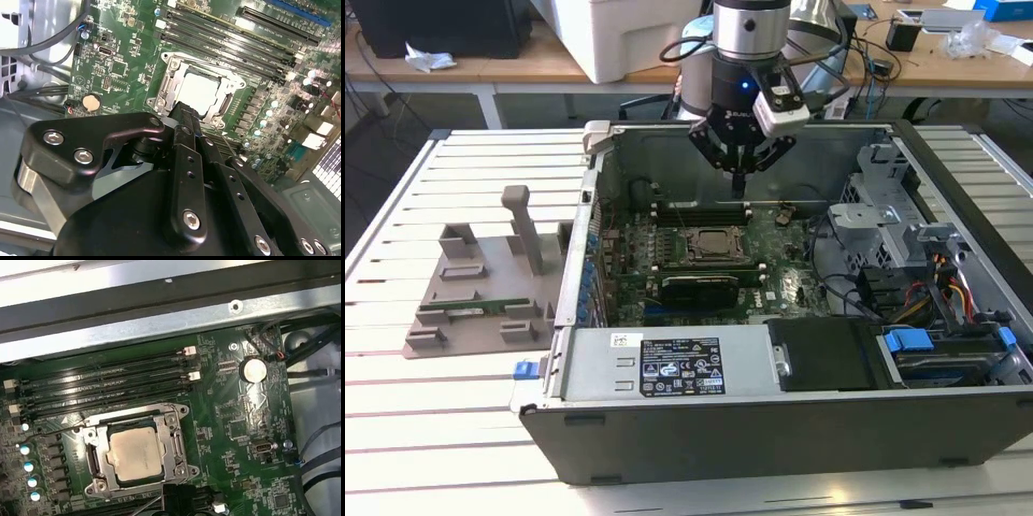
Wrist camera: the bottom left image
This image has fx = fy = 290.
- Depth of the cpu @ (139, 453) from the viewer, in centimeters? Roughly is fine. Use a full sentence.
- From the lens, the cpu @ (139, 453) is about 25 cm away.
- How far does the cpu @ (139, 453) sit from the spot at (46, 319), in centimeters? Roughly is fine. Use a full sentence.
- The real-world distance between the spot at (46, 319) and the cpu @ (139, 453) is approximately 17 cm.
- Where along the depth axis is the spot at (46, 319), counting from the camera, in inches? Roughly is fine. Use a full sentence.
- The camera is separated from the spot at (46, 319) by 4 in.
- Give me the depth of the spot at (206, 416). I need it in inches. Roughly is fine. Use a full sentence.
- The spot at (206, 416) is at a depth of 10 in.
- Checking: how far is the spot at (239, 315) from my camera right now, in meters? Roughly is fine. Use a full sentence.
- From the viewpoint of this photo, the spot at (239, 315) is 0.11 m away.
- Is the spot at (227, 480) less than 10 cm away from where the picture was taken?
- No.
